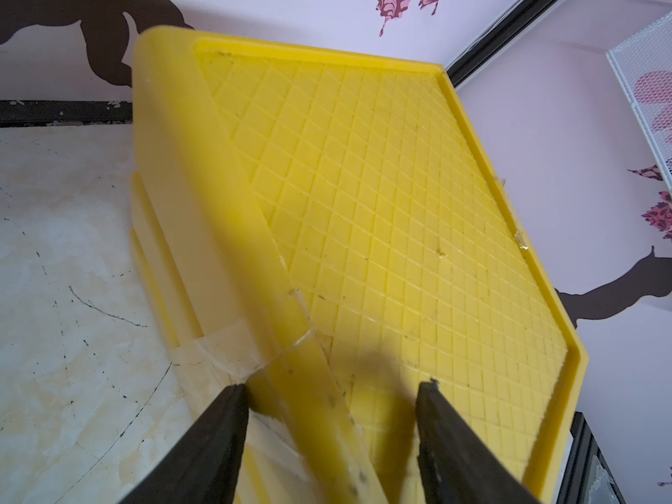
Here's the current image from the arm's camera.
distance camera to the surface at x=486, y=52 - 0.590 metres
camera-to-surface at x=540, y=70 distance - 0.546 metres
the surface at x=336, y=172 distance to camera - 0.105 metres
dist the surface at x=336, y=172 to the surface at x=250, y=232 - 0.045 metres
